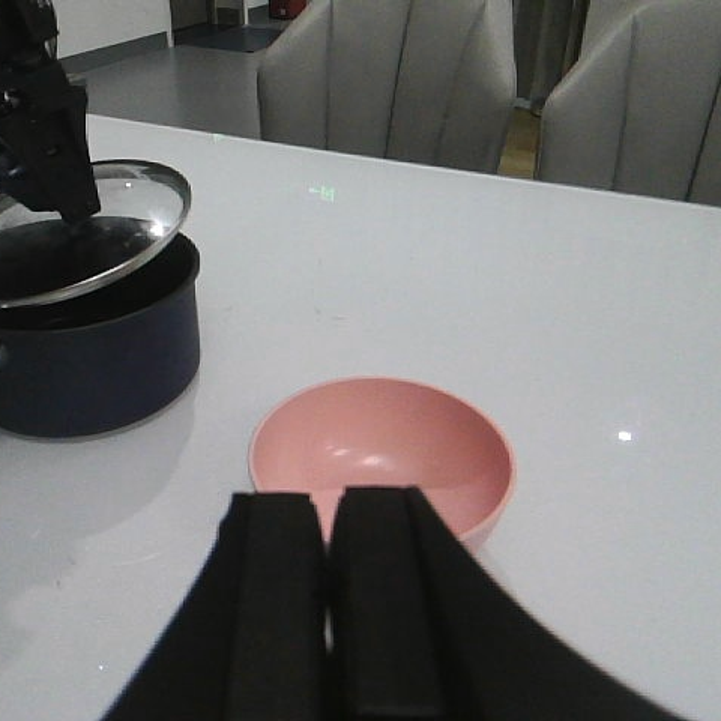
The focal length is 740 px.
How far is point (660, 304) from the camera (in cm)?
62.4
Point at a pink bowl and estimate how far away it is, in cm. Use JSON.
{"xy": [352, 431], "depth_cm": 43.8}
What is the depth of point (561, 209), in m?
0.80
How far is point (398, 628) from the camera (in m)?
0.08
